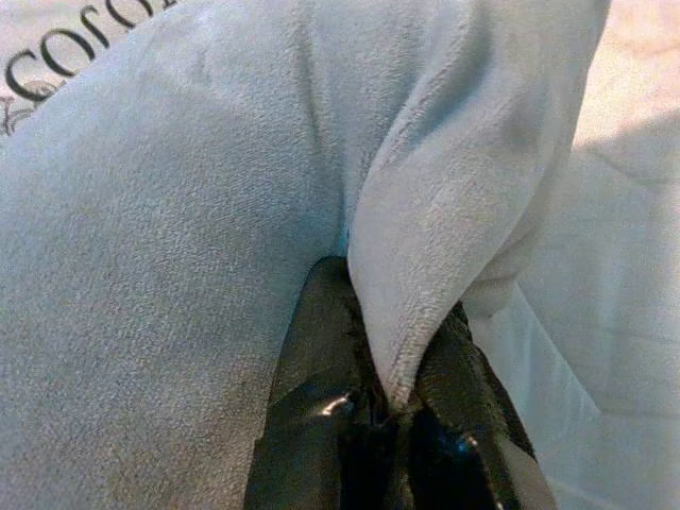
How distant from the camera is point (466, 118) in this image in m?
0.080

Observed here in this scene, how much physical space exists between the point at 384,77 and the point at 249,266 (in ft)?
0.160

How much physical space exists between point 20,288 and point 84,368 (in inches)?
0.73

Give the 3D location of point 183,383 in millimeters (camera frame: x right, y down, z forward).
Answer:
(-27, 23, 74)

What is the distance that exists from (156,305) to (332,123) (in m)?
0.053

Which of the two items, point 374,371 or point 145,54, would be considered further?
point 145,54

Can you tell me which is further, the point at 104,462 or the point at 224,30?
the point at 224,30

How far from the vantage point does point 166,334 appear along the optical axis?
0.248 feet

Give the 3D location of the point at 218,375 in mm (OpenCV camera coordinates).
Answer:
(-21, 22, 76)

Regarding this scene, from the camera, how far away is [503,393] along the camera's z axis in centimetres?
6.1

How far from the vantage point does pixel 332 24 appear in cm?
9.9

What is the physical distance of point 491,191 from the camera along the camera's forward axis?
0.073m

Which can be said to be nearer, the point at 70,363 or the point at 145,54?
the point at 70,363

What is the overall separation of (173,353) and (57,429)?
0.020 m

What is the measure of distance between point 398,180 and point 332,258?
2.2 centimetres

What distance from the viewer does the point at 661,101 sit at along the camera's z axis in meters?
0.293

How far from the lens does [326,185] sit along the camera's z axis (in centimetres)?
9.5

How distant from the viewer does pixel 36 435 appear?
2.66 inches

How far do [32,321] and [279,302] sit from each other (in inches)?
1.67

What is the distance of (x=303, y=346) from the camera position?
0.066 meters

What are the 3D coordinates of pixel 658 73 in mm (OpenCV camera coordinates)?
(230, -128, 309)
